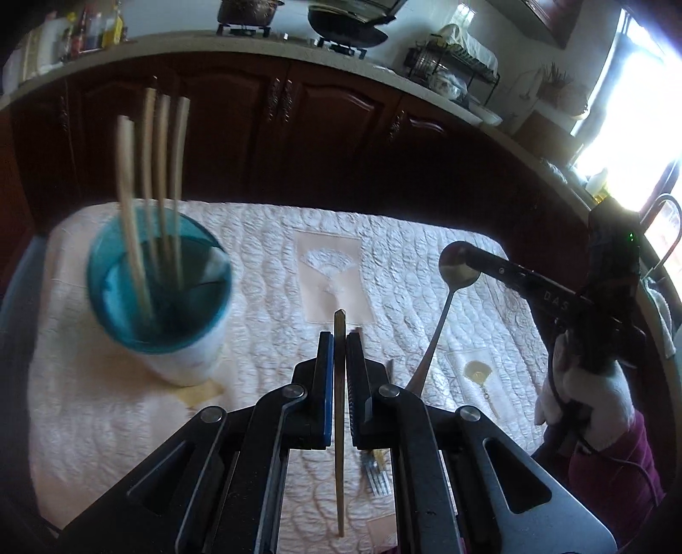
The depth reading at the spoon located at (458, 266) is 21 cm.
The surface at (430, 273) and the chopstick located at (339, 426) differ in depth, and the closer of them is the chopstick located at (339, 426).
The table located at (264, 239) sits 34 cm from the camera.
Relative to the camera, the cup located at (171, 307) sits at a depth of 20 cm.
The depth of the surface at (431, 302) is 41 cm.
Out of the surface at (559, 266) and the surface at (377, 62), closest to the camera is the surface at (559, 266).
